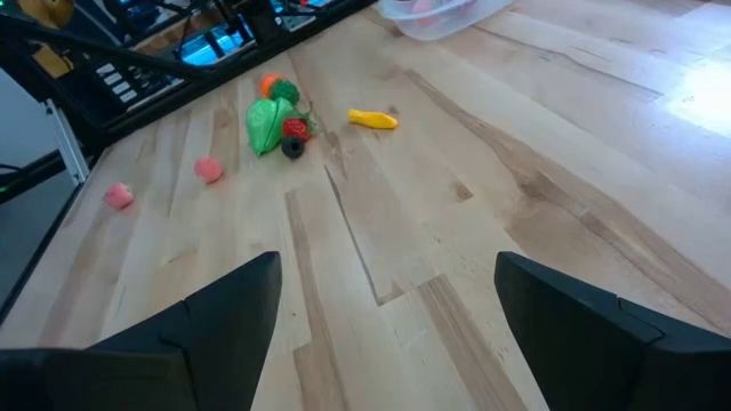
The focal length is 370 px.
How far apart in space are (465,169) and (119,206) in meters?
0.417

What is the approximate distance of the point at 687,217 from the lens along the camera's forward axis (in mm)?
188

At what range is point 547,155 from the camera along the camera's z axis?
253 millimetres

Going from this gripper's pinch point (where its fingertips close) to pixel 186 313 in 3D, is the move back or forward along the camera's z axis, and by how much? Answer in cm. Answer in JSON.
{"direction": "back", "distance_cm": 4.3}

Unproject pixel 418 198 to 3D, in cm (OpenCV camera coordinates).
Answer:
(4.0, -0.6, 27.3)

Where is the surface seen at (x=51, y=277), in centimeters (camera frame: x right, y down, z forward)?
(-34.2, 7.8, 40.2)

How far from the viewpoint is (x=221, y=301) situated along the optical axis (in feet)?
0.232

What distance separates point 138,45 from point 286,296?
1.641 meters

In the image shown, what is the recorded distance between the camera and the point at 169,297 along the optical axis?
30.3 centimetres

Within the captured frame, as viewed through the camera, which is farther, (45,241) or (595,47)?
(45,241)

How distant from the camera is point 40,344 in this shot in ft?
1.069

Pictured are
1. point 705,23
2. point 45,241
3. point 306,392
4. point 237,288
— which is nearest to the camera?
point 237,288

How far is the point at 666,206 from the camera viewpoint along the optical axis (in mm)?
196

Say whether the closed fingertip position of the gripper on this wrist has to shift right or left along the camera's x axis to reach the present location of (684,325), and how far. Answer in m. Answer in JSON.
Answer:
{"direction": "right", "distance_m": 0.049}

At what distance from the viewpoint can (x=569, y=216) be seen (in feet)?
0.704

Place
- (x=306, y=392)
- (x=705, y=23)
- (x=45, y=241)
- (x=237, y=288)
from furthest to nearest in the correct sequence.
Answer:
(x=45, y=241) > (x=705, y=23) > (x=306, y=392) > (x=237, y=288)

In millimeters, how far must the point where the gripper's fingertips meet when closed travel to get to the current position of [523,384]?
103

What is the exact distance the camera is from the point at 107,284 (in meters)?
0.351

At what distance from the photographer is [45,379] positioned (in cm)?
3.3

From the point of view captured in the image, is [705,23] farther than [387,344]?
Yes

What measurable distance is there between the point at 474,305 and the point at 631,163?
0.131m

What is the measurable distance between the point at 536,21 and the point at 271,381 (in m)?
0.414

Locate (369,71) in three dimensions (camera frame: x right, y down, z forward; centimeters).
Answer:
(0.6, -16.8, 45.9)

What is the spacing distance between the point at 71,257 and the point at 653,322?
52.4 centimetres

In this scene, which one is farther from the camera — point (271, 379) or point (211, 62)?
point (211, 62)

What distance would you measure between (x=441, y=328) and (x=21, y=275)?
1.669ft

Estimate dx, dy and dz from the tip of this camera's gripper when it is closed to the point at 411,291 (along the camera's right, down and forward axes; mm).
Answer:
(18, 32, 112)
